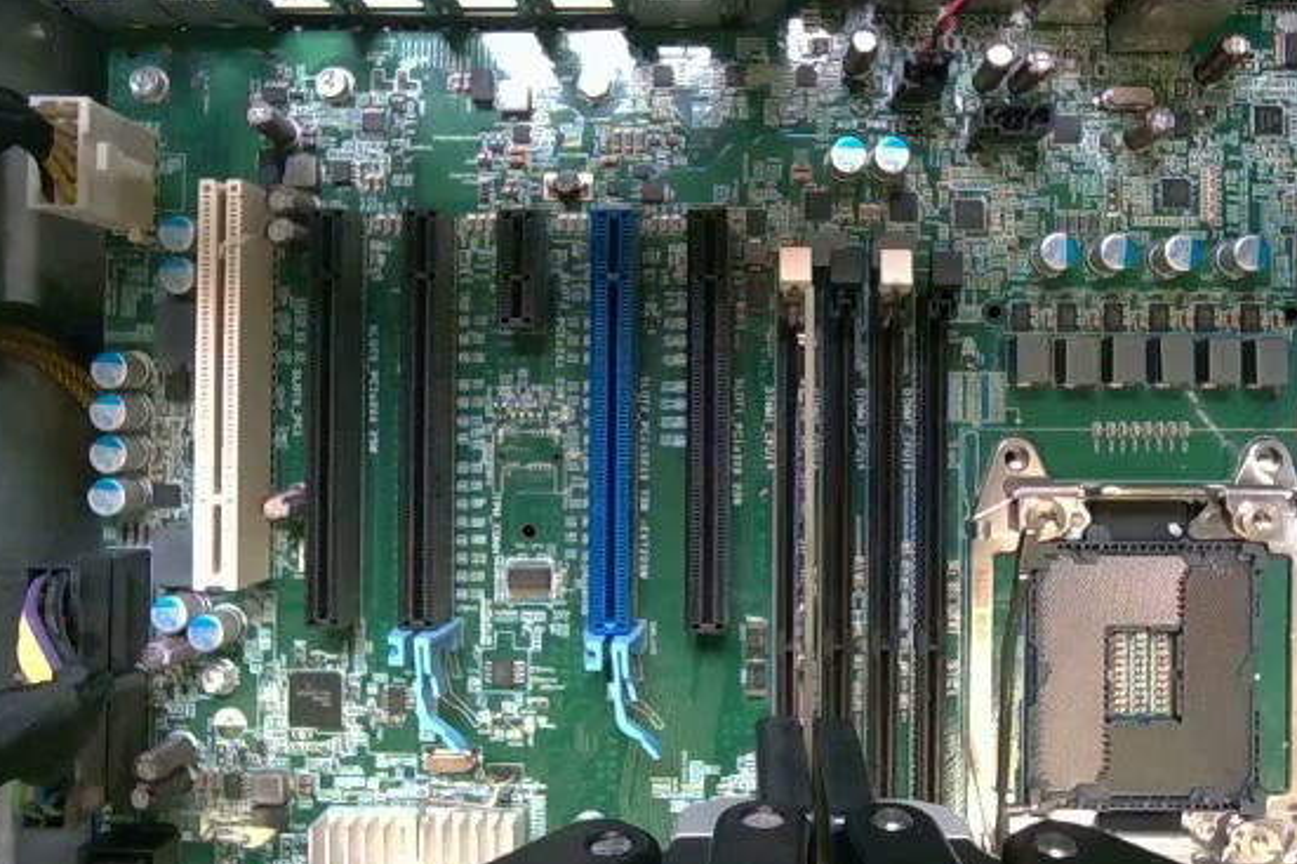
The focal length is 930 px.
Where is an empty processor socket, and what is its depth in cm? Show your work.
Location: (1140, 662)
Endpoints: (1139, 807), (1144, 543)
Size in the image = √((1144 − 1139)² + (807 − 543)²) = 264 px
Physical size ≈ 5.8 cm
Depth = focal length × physical size / size in the image = 930 × 5.8 / 264 = 20.4 cm
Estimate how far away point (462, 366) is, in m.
0.206
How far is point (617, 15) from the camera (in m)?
0.202
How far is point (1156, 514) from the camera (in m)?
0.203
